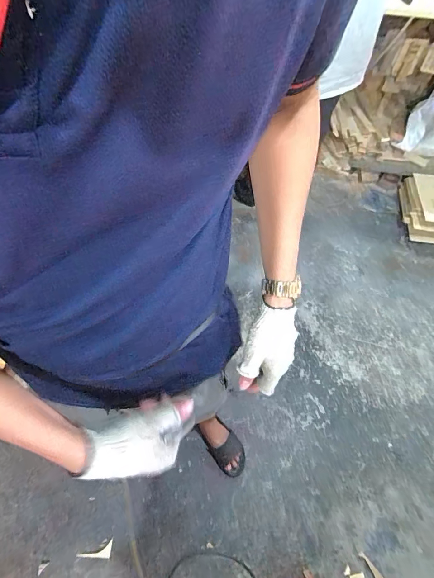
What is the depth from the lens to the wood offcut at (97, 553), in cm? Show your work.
Edge pixels: (76, 557), (113, 540)
Real size parallel to the image plane ≈ 13.5 cm
Apparent size = sqrt((113 - 76)^2 + (557 - 540)^2) = 41 px
Focal length ≈ 320 px
Depth = focal length * real size / apparent size = 320 * 13.5 / 41 = 105.4 cm
